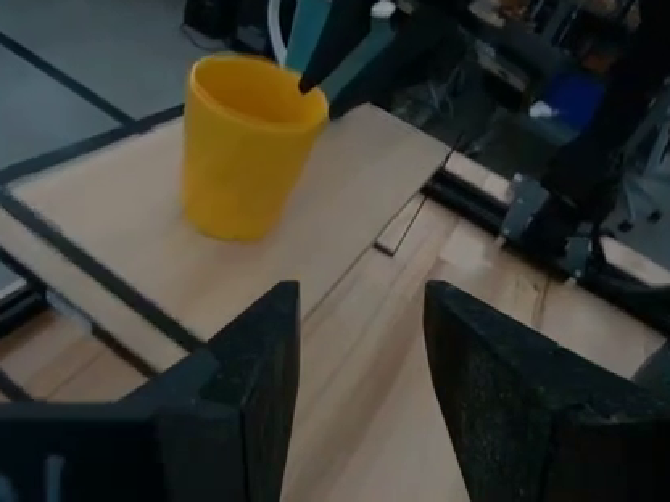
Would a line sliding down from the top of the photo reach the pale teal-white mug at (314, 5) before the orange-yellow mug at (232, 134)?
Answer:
Yes.
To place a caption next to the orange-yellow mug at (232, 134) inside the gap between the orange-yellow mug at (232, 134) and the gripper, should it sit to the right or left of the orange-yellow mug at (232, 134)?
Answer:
Right.
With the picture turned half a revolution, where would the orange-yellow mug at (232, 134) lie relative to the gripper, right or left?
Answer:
Right.
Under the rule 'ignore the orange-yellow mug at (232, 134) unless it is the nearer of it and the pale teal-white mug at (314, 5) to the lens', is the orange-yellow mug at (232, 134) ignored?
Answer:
No.
